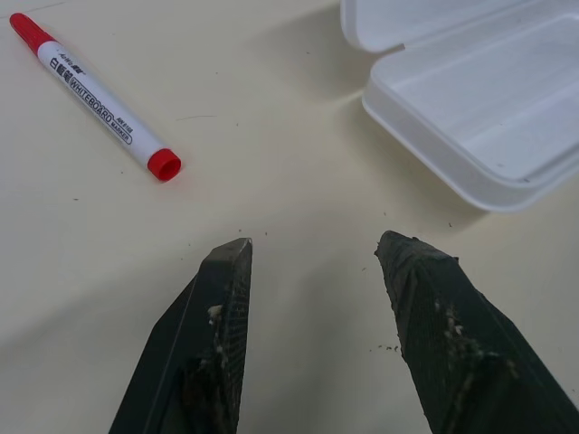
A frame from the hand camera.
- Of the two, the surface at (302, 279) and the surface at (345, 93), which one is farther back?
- The surface at (345, 93)
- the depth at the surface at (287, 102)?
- 18.3 centimeters
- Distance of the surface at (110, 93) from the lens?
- 16.4 centimeters
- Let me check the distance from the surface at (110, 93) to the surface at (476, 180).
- 17.0 centimeters
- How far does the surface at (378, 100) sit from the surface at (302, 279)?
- 9.3 centimeters
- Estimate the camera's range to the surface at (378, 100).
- 16.6 centimeters
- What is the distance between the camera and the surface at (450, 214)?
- 15.4 centimeters
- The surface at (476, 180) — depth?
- 15.5 centimeters
